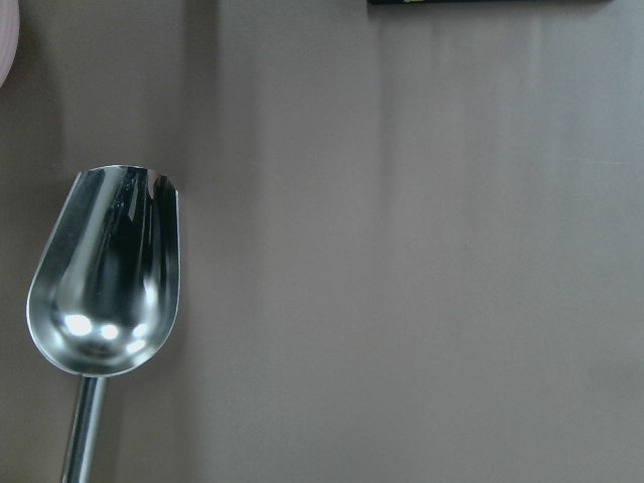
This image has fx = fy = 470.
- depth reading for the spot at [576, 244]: 393 mm
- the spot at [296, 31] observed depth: 354 mm
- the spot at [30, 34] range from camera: 333 mm
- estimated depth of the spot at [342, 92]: 361 mm
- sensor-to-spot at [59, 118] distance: 339 mm
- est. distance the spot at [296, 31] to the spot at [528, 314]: 297 mm
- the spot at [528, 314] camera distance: 393 mm
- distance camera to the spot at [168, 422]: 365 mm
